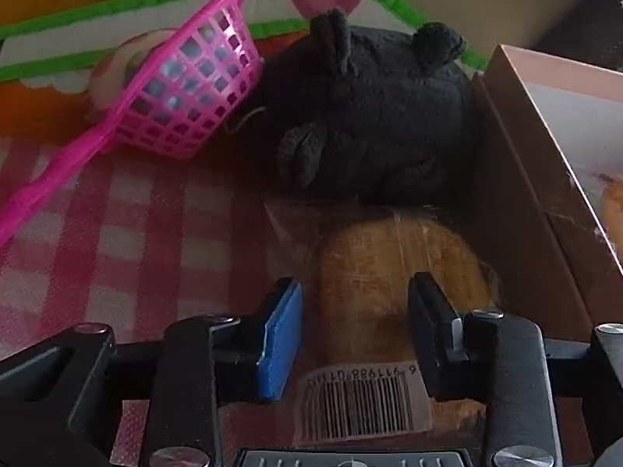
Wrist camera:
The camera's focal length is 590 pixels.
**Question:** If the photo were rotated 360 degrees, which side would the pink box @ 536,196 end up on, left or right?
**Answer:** right

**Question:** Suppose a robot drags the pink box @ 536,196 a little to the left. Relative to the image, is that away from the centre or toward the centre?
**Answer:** toward the centre

